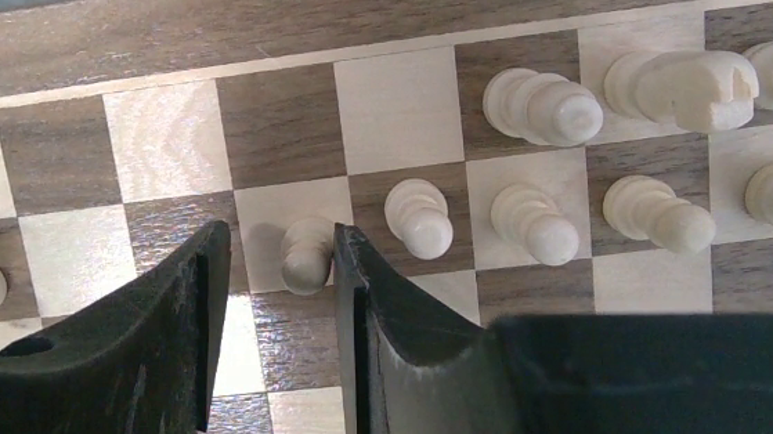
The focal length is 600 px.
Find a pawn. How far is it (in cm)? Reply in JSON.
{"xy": [645, 213], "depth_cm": 14.2}
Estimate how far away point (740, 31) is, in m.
0.146
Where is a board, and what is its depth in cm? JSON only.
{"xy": [140, 120], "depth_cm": 15.9}
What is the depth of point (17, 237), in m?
0.167
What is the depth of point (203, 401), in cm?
11.8
